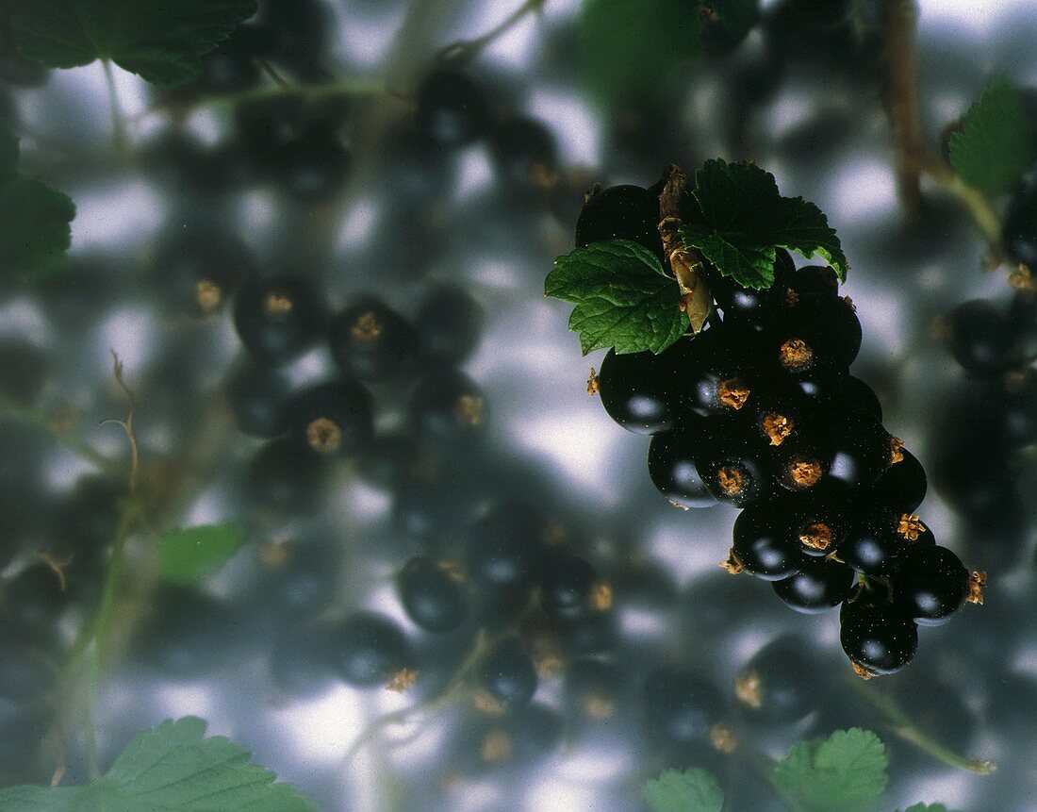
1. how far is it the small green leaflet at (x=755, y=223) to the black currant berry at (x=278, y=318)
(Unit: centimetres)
6.7
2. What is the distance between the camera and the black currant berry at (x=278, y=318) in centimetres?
16.1
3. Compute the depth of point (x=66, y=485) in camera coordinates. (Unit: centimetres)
16.4
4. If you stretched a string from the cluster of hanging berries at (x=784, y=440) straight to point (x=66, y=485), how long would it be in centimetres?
10.0
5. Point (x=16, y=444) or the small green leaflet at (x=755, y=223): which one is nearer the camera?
small green leaflet at (x=755, y=223)
